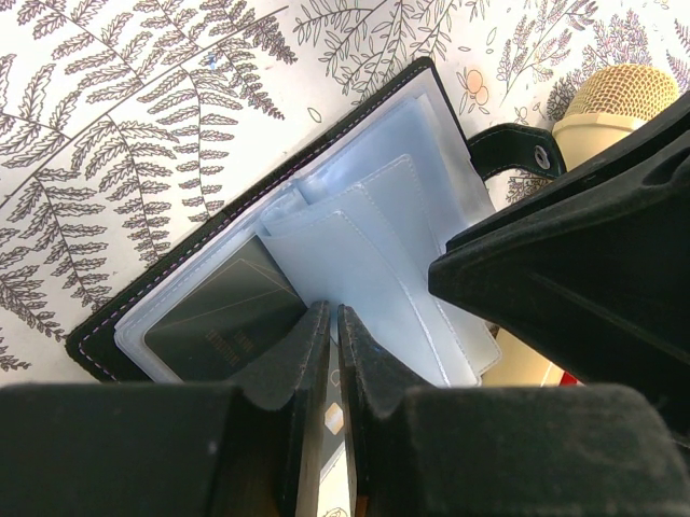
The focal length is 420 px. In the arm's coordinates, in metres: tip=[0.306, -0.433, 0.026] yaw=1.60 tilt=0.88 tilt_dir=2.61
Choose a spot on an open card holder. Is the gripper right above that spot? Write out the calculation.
Open card holder: at (367, 248)
Going straight down, the gripper lands at: (331, 313)
Offset right in the picture ≈ 0.016 m
Offset up in the picture ≈ 0.023 m
Picture right, in the arm's axes = (cos(yaw), sin(yaw)) = (cos(1.60), sin(1.60)) = (-0.029, 1.000)
Picture up, in the arm's axes = (-sin(yaw), cos(yaw)) = (-1.000, -0.029)
Move = offset right × picture right + offset up × picture up = 0.016 × (-0.029, 1.000) + 0.023 × (-1.000, -0.029) = (-0.023, 0.015) m
Target = tip + move = (0.306, -0.433) + (-0.023, 0.015) = (0.283, -0.418) m
Length of the move = √((-0.023)² + 0.015²) = 0.027 m
Lined up (within 0.02 m)? 0.027 ≥ 0.02, so no
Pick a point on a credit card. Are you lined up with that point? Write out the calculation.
Credit card: at (332, 452)
Going straight down, the gripper lands at: (331, 313)
Offset right in the picture ≈ 0.002 m
Offset up in the picture ≈ -0.056 m
Picture right, in the arm's axes = (cos(yaw), sin(yaw)) = (cos(1.60), sin(1.60)) = (-0.029, 1.000)
Picture up, in the arm's axes = (-sin(yaw), cos(yaw)) = (-1.000, -0.029)
Move = offset right × picture right + offset up × picture up = 0.002 × (-0.029, 1.000) + (-0.056) × (-1.000, -0.029) = (0.056, 0.004) m
Target = tip + move = (0.306, -0.433) + (0.056, 0.004) = (0.362, -0.429) m
Length of the move = √(0.056² + 0.004²) = 0.056 m
Lined up (within 0.02 m)? 0.056 ≥ 0.02, so no
